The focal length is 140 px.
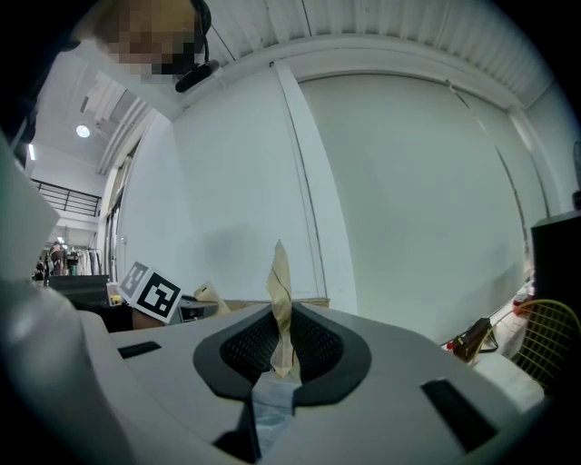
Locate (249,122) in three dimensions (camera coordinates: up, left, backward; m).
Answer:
(0.621, 0.229, -0.622)

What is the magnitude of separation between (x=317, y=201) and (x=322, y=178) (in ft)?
0.288

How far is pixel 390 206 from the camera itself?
537 mm

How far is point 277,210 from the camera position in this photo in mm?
513

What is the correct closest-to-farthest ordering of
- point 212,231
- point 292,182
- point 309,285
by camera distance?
point 309,285
point 292,182
point 212,231

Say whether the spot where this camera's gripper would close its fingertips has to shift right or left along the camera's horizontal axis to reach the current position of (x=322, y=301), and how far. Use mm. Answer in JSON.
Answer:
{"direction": "right", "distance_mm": 108}

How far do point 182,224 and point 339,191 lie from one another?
2.772 ft

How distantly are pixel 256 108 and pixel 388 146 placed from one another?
771 millimetres

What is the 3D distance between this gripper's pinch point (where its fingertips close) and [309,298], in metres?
0.376

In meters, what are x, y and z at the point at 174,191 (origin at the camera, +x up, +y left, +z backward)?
(0.272, 0.740, -0.704)

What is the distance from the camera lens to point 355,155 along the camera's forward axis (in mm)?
595

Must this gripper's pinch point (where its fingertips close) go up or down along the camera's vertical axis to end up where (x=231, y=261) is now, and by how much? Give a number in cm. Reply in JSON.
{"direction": "down", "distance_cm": 6.1}

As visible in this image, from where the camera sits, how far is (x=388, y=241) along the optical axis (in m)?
0.525

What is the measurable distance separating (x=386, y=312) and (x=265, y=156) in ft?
2.881

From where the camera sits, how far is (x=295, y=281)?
46.1 centimetres

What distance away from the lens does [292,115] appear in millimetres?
536

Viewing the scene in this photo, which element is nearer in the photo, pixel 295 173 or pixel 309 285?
pixel 309 285

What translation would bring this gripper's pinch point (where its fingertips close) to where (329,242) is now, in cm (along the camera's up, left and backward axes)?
(2.3, -13.3, -31.9)

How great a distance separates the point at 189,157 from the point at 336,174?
916 mm

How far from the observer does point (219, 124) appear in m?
0.685

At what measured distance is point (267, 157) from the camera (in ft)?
1.828

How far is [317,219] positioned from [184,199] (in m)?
0.747

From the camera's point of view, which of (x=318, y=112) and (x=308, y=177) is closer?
(x=308, y=177)

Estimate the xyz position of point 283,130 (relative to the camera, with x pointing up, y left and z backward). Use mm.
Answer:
(489, 32, -558)

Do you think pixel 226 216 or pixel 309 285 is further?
pixel 226 216

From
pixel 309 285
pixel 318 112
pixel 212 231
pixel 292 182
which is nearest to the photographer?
pixel 309 285

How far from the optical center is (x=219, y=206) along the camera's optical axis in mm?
589
